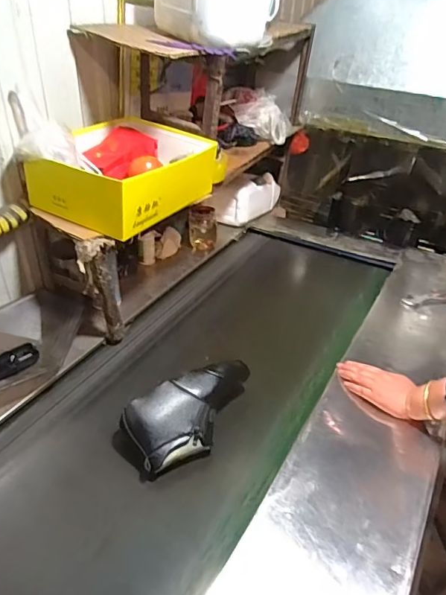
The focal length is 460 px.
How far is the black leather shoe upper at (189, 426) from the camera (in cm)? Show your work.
Endpoints: (119, 427), (249, 368)
Real size ≈ 28.1 cm
Size in the image = √((249 - 119)² + (427 - 368)²) = 143 px
Depth = focal length × real size / size in the image = 460 × 28.1 / 143 = 90.4 cm
